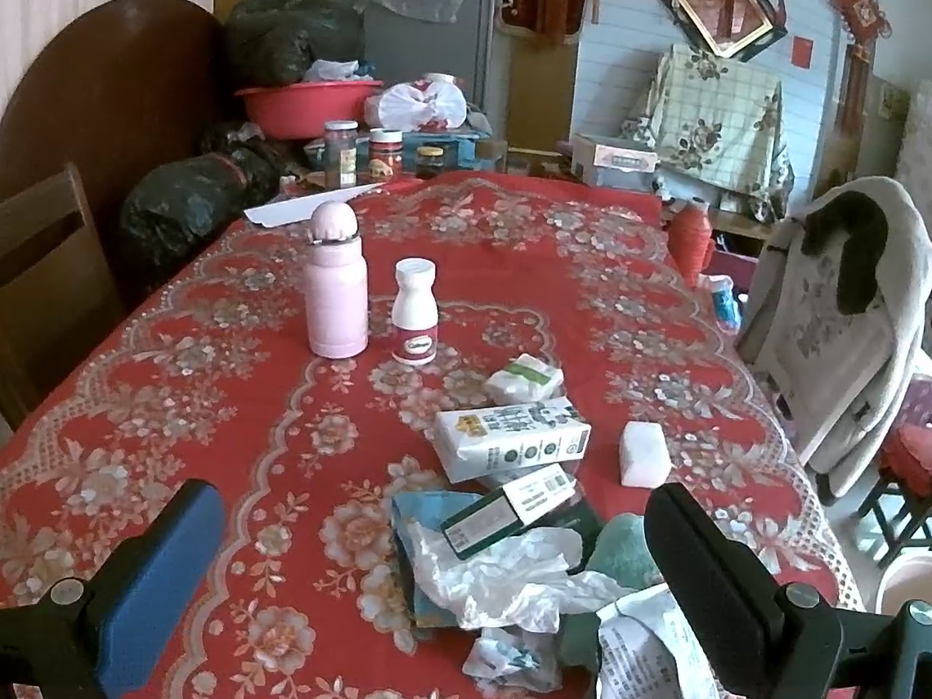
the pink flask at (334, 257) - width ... 6.3 centimeters
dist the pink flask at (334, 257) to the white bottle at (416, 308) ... 9.8 centimeters
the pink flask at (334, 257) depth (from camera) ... 48.3 centimeters
